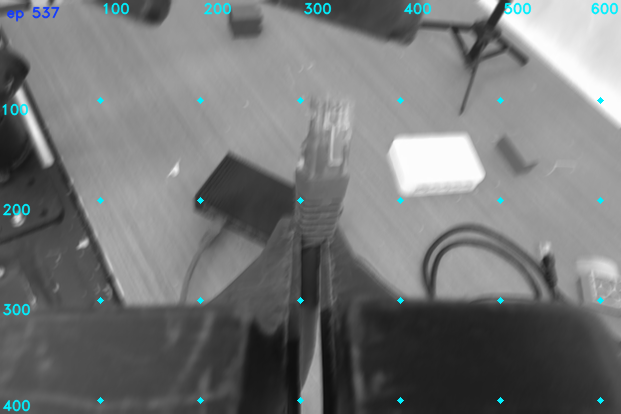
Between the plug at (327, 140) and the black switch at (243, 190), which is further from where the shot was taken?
black switch

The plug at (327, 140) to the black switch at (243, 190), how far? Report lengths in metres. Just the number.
0.344

